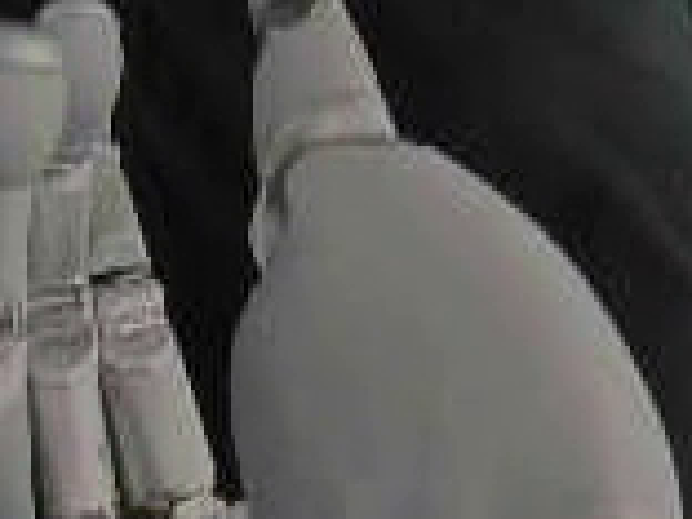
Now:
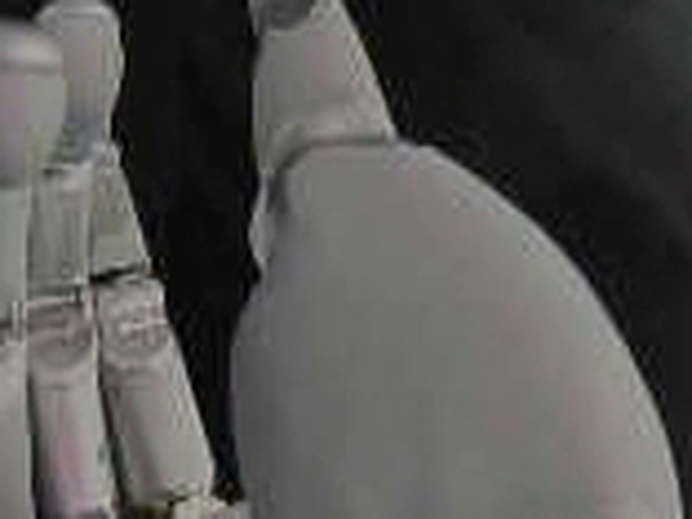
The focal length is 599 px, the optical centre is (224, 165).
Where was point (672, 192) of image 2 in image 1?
[646, 189]
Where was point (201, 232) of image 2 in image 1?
[163, 210]
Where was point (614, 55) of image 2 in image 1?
[592, 47]
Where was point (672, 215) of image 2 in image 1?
[646, 211]
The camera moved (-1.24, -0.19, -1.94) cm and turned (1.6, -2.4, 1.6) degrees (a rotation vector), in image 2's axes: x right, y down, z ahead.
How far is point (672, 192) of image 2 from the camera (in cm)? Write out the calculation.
Same point in image 1: (646, 189)
Lens distortion: too large to triangulate
Estimated depth ~ 89.8 cm
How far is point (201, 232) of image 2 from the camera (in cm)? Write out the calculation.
Same point in image 1: (163, 210)
Lens distortion: too large to triangulate
Estimated depth ~ 67.1 cm
